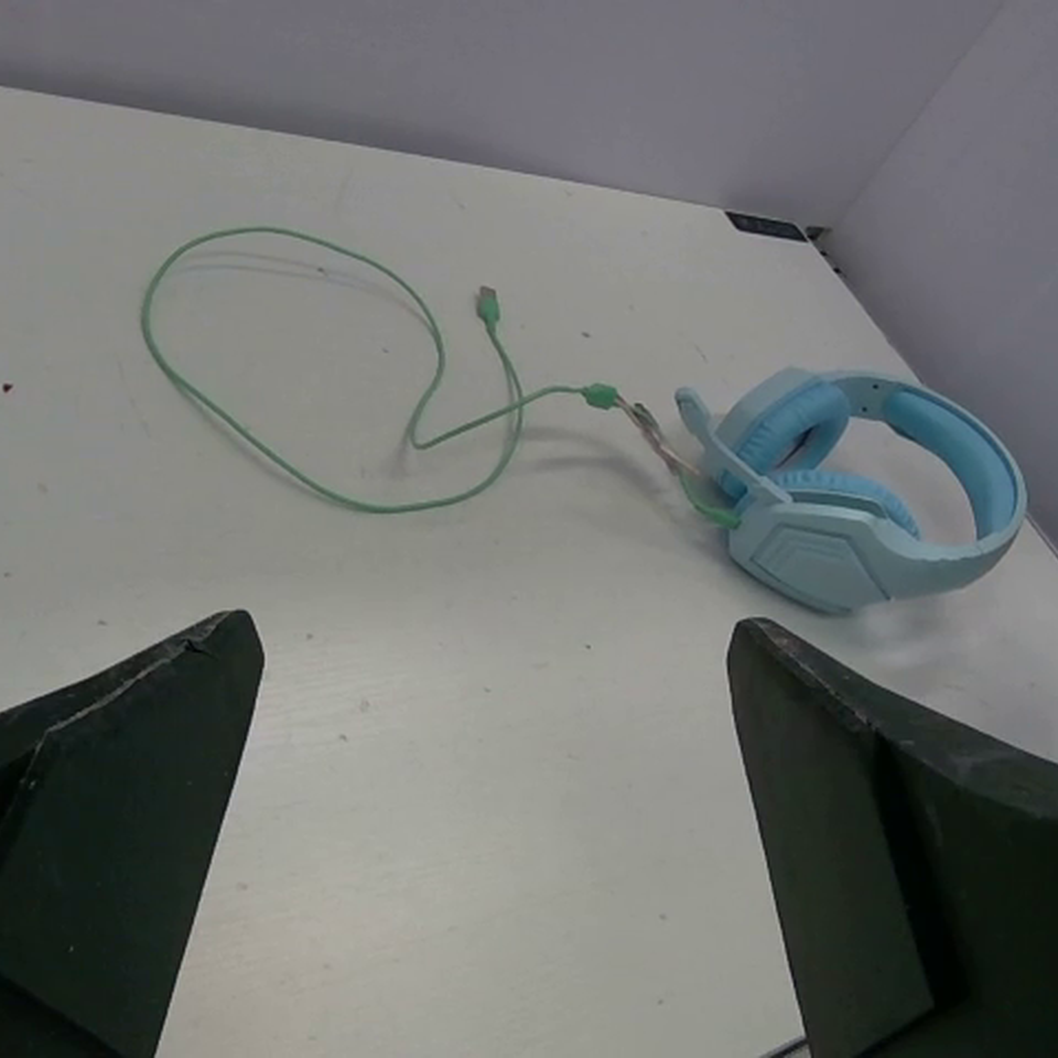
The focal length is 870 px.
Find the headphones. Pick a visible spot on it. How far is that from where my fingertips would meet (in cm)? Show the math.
Where the fingertips would meet: pixel (490, 634), depth ≈ 14.9 cm
Headphones: pixel (829, 538), depth ≈ 53.4 cm
Ahead = object depth - fingertip depth = 53.4 - 14.9 = 38.5 cm
Right of the fingertips ≈ 19.6 cm
Down from the fingertips ≈ -1.6 cm
Straight-line distance = √(ahead² + right² + down²) = √(38.5² + 19.6² + (-1.6)²) = 43.2 cm
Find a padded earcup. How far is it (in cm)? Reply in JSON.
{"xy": [790, 479], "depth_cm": 55.7}
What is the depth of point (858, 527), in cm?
52.5
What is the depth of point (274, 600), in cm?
43.7
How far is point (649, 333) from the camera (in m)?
0.720
